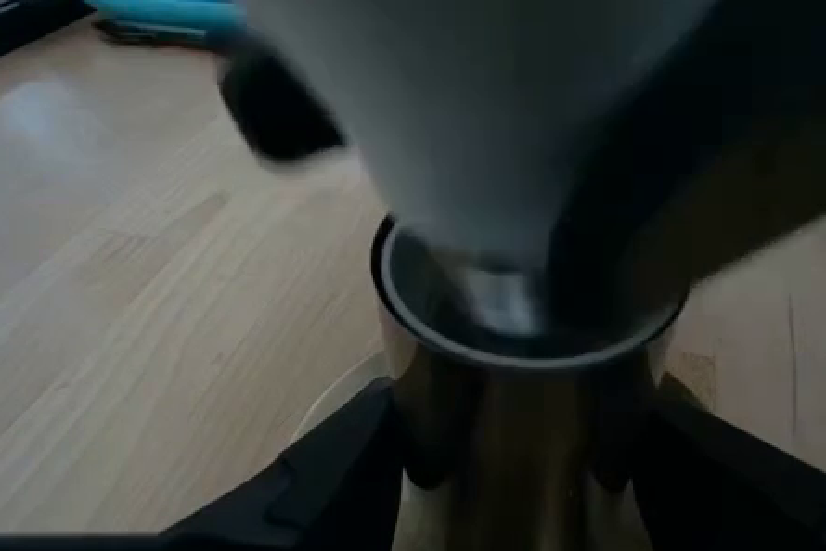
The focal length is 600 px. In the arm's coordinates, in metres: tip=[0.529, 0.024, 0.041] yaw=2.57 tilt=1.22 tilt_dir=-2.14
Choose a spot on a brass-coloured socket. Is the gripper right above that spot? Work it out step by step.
Brass-coloured socket: pixel (515, 451)
Going straight down, the gripper lands at: (505, 520)
Offset right in the image ≈ -0.002 m
Offset up in the image ≈ -0.023 m, after correcting for the viewing angle (in raw pixels, the point is above the landing spot)
Image right, in the arm's axes = (cos(yaw), sin(yaw)) = (cos(2.57), sin(2.57)) = (-0.841, 0.541)
Image up, in the arm's axes = (-sin(yaw), cos(yaw)) = (-0.541, -0.841)
Move = offset right * image right + offset up * image up = -0.002 * (-0.841, 0.541) + (-0.023) * (-0.541, -0.841) = (0.014, 0.018) m
New position = tip + move = (0.529, 0.024) + (0.014, 0.018) = (0.543, 0.042) m
Length of the move = sqrt(0.014^2 + 0.018^2) = 0.023 m
Lined up (within 0.02 m)? 0.023 >= 0.02, so no
